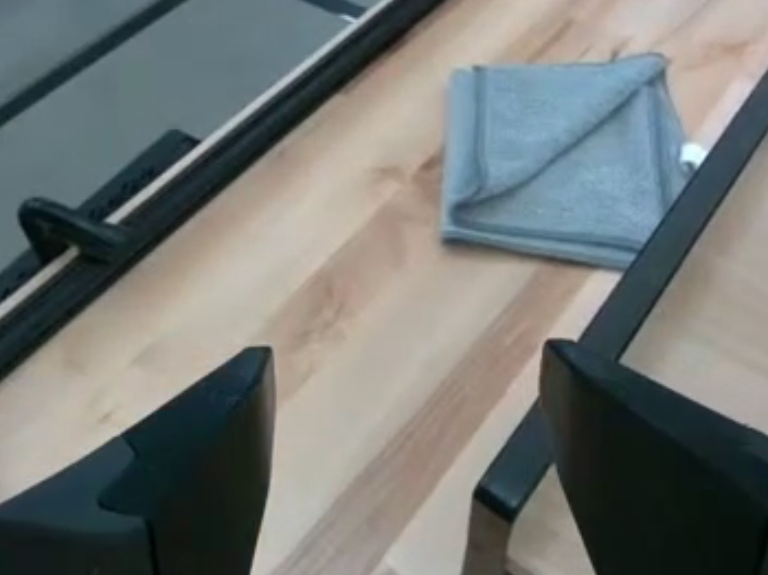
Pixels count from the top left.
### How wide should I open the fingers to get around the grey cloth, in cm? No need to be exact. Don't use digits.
fifteen centimetres

